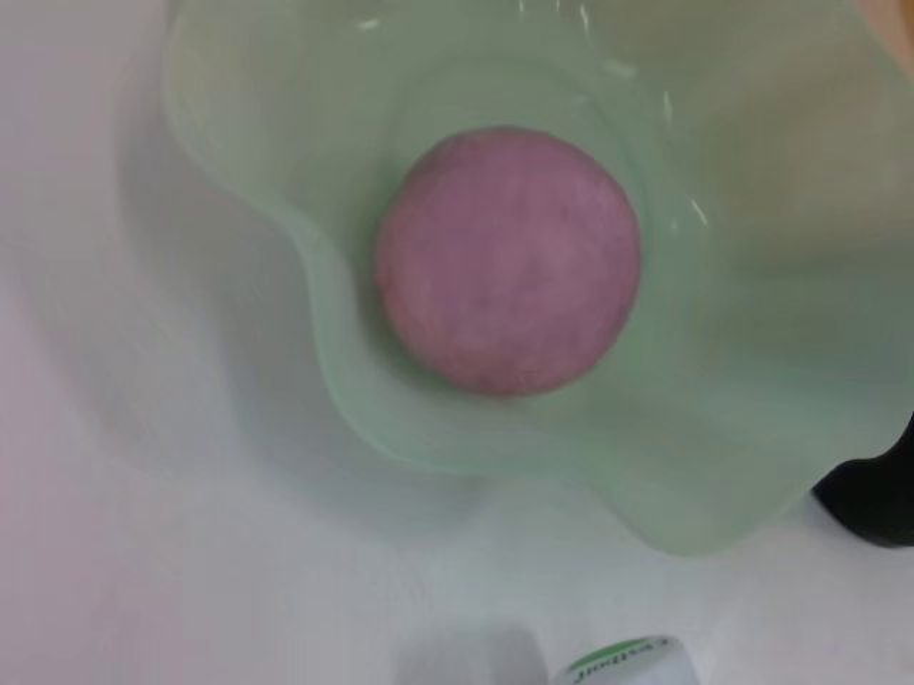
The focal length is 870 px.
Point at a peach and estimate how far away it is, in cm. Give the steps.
Pixel: (506, 261)
Edges: (442, 376), (575, 146)
Size in the image = √((575 - 442)² + (376 - 146)²) = 266 px
Actual size ≈ 6.0 cm
Distance = focal length · actual size / size in the image = 870 · 6.0 / 266 = 19.6 cm
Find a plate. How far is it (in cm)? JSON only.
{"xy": [357, 414], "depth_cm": 16.8}
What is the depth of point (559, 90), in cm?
27.7
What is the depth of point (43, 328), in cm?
19.4
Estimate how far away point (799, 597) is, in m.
0.263
